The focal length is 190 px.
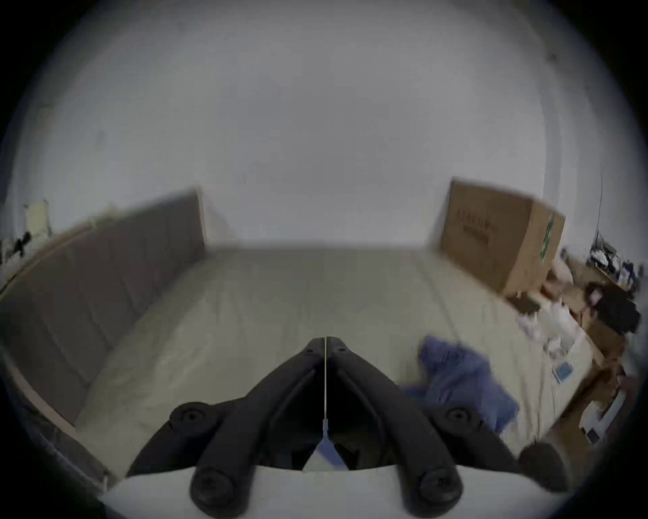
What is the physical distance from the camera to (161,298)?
1.907ft

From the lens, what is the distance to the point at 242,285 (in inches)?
28.03

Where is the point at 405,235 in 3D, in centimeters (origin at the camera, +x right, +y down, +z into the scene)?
(51.6, -16.1, 113.9)

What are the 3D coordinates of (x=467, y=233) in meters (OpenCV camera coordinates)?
(0.832, -0.156, 0.910)

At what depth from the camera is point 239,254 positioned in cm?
99.5

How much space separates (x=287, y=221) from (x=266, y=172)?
0.296 meters

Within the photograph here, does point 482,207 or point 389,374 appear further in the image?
point 482,207

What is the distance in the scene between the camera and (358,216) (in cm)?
106.9

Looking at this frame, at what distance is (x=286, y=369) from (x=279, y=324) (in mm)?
480

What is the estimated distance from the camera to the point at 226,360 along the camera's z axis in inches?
15.43

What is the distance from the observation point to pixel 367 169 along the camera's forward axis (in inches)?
37.85

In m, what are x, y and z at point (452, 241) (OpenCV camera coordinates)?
(0.822, -0.120, 1.057)

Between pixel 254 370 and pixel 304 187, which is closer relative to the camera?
pixel 254 370

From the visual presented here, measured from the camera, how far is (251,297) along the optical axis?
0.640 m

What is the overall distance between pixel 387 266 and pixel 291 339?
594 mm

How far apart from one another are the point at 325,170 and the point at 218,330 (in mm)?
887

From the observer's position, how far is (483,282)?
742 millimetres

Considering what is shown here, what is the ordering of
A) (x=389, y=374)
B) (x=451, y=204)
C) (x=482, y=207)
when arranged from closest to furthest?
(x=389, y=374) → (x=482, y=207) → (x=451, y=204)

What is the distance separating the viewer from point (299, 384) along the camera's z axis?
70mm

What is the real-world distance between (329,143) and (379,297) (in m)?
0.801

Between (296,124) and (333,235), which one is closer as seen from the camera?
(296,124)

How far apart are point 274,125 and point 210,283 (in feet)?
2.757

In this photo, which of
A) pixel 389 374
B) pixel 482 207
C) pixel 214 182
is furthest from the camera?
pixel 214 182
